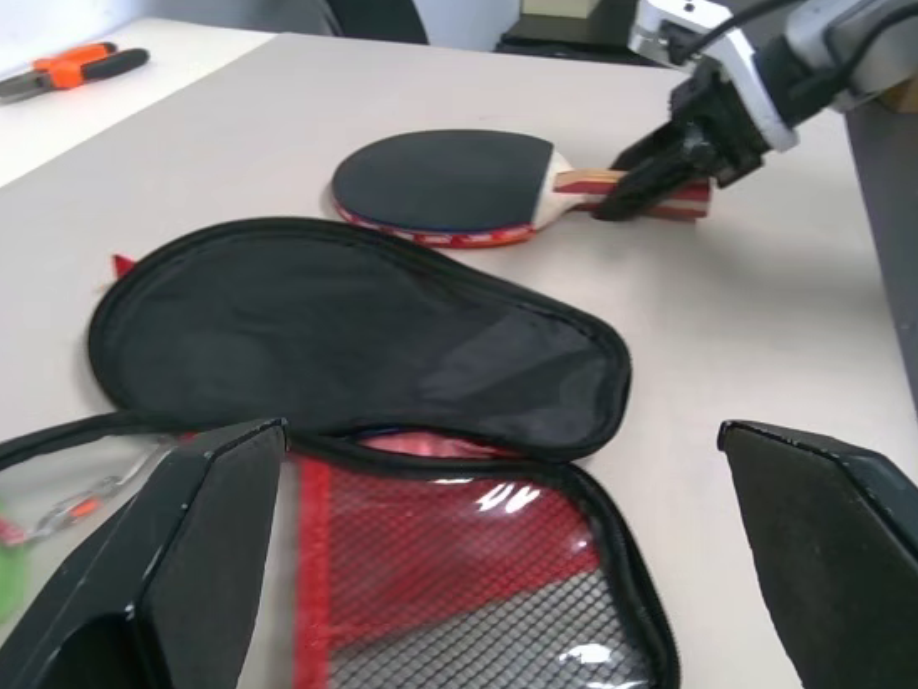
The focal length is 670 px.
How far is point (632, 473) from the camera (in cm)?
27.6
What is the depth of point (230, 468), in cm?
7.9
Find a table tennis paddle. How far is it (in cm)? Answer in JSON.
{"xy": [431, 188], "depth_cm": 45.2}
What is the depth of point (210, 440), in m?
0.085
